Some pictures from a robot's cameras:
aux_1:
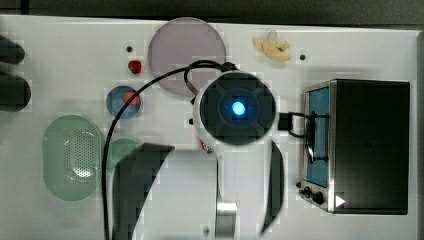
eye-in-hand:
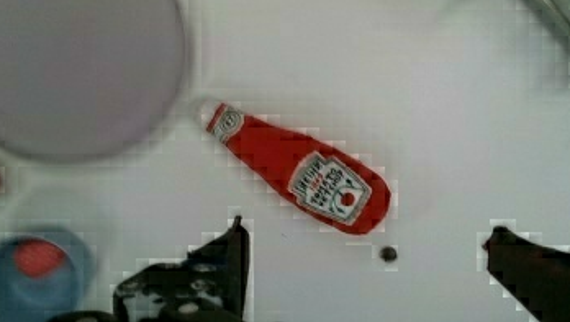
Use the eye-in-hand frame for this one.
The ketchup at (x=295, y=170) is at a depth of 48.9 cm.
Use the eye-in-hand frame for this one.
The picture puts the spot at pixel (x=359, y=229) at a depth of 48.2 cm.
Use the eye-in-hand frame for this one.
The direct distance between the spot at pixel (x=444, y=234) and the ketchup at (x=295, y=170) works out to 16.3 cm.
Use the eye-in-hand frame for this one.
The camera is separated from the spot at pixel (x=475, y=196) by 51.4 cm.
